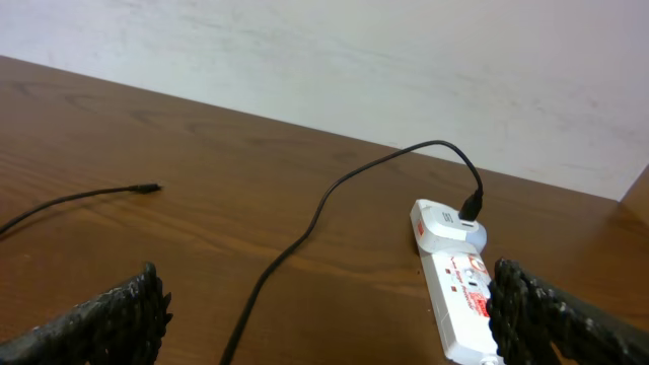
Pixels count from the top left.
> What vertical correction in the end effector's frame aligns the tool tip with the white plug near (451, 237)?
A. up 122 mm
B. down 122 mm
B.
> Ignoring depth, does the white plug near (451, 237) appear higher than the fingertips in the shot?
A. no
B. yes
B.
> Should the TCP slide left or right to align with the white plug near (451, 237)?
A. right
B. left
A.
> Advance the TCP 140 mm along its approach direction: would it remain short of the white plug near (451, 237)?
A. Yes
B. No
A.
